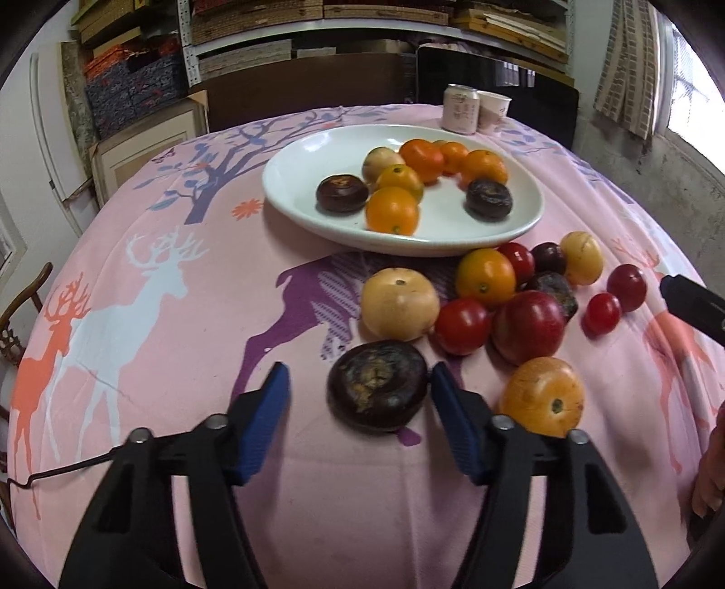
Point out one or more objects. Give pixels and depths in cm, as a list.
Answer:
- white plate (290,181): 23.7 cm

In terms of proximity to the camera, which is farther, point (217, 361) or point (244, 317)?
point (244, 317)

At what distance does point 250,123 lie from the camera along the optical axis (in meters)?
0.47

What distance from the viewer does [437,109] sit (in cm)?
52.8

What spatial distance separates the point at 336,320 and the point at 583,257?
17.9cm

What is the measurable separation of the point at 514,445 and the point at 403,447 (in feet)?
0.20

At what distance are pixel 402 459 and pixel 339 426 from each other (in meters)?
0.03

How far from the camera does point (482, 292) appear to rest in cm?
13.9

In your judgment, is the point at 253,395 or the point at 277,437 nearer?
the point at 253,395

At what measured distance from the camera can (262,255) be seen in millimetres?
199

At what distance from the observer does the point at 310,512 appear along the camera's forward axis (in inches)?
3.65

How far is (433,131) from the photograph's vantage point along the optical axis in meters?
0.30

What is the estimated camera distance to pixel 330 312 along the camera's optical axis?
16.4 cm

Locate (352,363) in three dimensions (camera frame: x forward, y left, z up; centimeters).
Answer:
(11.6, 0.2, -2.7)

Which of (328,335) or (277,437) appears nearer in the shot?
(277,437)

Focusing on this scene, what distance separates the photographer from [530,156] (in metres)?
0.35

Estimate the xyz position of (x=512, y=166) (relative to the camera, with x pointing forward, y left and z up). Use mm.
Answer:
(240, -164, 140)

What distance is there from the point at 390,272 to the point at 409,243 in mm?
21
